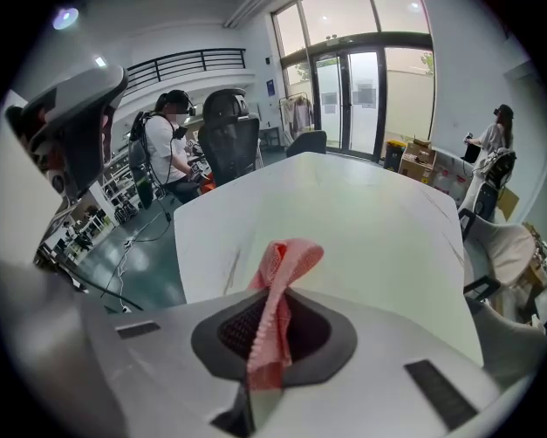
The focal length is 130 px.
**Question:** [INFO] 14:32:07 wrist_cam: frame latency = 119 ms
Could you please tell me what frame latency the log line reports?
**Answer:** 119 ms

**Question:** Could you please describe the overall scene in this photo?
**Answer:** This is a wide-angle view of a bright indoor workspace with a large pale table in the middle and a piece of pink fabric at the gripper in front. Two people wearing headgear are in the background, one on the left and one on the right. Office chairs, cardboard boxes and tall glass doors can also be seen around the room.

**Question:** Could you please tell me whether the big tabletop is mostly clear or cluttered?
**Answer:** Mostly clear.

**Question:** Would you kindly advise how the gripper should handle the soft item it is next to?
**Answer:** Pinch the fabric gently and lift it slowly so that it doesn't snag or slip.

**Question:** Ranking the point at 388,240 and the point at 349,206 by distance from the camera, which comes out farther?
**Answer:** The point at 349,206

